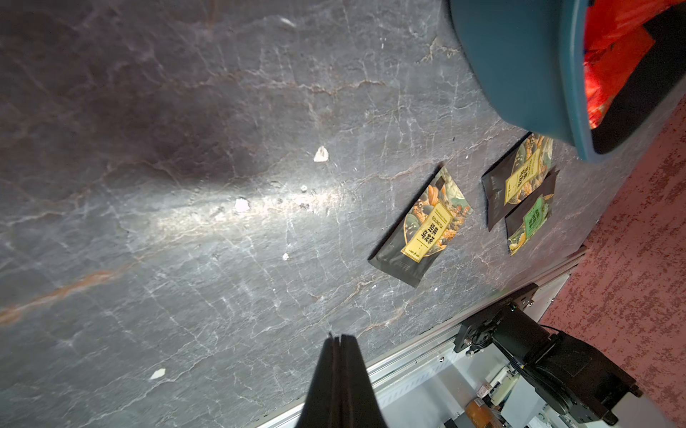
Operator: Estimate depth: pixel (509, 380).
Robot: 688 mm
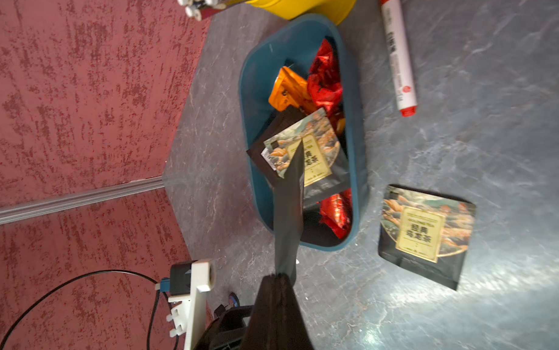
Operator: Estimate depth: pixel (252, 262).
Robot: 473 mm
